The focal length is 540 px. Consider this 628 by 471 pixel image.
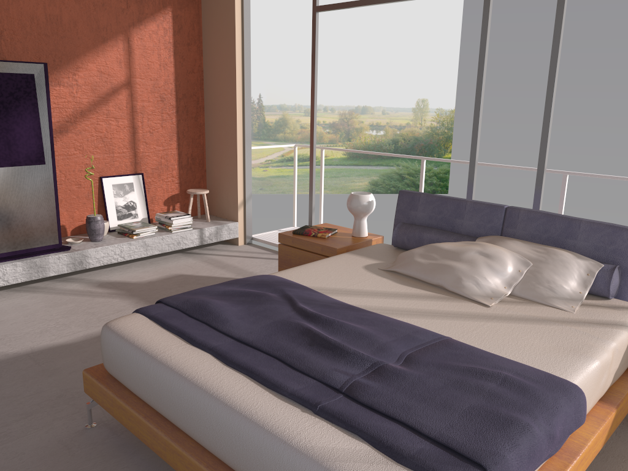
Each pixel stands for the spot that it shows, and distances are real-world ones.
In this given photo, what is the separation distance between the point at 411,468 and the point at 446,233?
227cm

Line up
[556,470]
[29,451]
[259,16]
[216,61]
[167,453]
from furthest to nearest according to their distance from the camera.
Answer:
1. [259,16]
2. [216,61]
3. [29,451]
4. [167,453]
5. [556,470]

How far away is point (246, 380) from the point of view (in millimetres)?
2058

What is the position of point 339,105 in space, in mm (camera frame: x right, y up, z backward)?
(1053, 5390, -22495)

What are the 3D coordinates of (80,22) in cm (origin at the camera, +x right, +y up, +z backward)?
(-214, 195, -499)

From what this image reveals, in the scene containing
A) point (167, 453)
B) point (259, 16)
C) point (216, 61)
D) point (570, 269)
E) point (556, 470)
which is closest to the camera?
point (556, 470)

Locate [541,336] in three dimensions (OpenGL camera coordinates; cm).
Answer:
(104, -46, -250)

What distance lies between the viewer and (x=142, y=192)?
5695 mm

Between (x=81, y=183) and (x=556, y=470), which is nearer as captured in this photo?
(x=556, y=470)

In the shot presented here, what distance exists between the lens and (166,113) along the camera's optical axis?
19.0 ft

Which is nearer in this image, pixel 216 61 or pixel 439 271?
pixel 439 271

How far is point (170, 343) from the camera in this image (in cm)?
236

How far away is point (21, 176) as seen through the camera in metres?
4.44

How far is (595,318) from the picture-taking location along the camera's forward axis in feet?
8.90

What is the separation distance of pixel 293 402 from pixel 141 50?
461cm

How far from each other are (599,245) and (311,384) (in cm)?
206

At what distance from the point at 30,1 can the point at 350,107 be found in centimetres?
1863

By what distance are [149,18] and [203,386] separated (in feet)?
15.0

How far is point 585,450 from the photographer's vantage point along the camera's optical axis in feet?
6.94

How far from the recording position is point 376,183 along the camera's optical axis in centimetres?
2349

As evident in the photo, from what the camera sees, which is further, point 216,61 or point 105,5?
point 216,61

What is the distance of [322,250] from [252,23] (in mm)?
19423

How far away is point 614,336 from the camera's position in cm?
251
